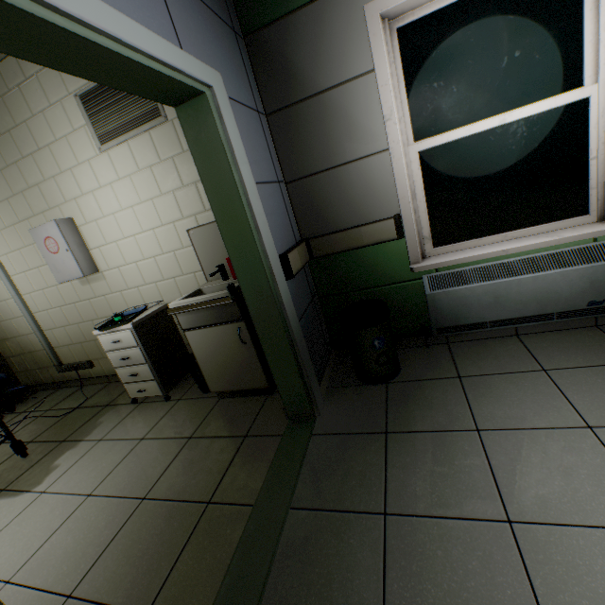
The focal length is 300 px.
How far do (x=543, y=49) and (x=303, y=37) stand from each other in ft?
4.99

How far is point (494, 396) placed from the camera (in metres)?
1.88

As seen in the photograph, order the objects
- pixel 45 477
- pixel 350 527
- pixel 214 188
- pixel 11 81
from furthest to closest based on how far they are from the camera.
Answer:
1. pixel 11 81
2. pixel 45 477
3. pixel 214 188
4. pixel 350 527

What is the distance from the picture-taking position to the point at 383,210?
2.32m

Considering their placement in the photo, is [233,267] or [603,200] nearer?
[233,267]

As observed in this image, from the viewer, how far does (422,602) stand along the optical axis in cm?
109

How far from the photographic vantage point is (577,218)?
6.93 ft

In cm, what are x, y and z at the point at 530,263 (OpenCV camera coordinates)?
(161, -28, 214)

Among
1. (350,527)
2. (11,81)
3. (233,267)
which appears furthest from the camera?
(11,81)

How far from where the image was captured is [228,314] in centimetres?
234

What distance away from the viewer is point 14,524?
203 centimetres

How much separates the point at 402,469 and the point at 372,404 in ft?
1.83

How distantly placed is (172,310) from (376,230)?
1720mm

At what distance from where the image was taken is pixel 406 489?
1.49 m

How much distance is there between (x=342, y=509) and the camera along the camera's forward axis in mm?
1487

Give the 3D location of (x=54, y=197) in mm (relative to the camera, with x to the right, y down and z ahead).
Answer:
(-2517, -1069, 3068)

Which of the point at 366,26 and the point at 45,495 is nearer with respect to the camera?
the point at 366,26

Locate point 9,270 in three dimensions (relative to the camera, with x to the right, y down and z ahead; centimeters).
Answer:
(-352, -38, 364)

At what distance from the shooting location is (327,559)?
1302 mm

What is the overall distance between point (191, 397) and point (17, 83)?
128 inches

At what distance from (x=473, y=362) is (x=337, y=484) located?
1345 mm

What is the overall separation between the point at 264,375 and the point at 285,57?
235cm

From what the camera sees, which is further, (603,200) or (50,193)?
(50,193)
